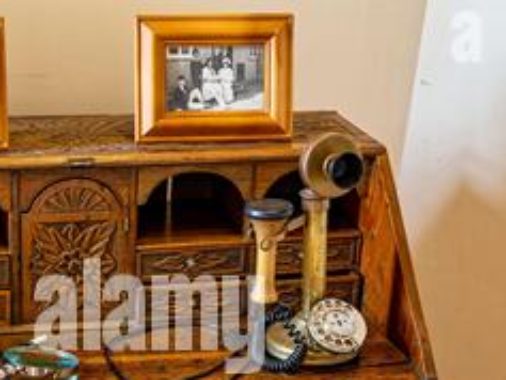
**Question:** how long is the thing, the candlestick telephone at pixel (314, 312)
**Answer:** Around 0.30 m.

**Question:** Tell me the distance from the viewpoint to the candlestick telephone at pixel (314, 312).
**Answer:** Around 2.42 m.

